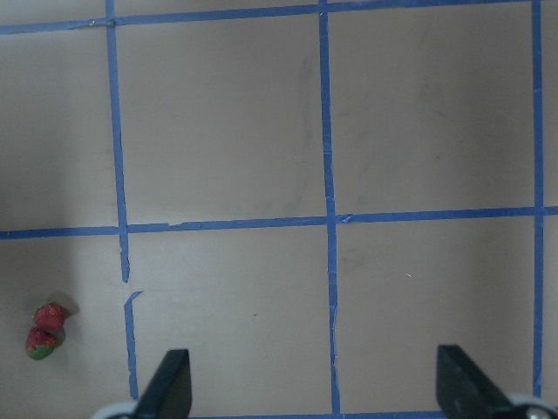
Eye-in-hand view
In camera coordinates, the red strawberry near (41, 342) has a depth of 0.464m.
Relative to the gripper, the red strawberry near (41, 342) is on the left.
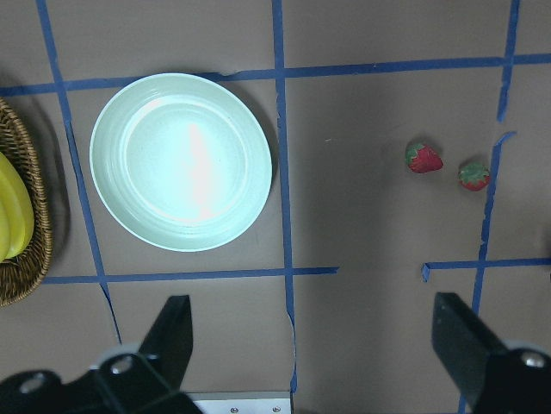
In camera coordinates, the red strawberry near (422, 159) has a depth of 0.425m.
Relative to the gripper, the red strawberry near (422, 159) is on the right.
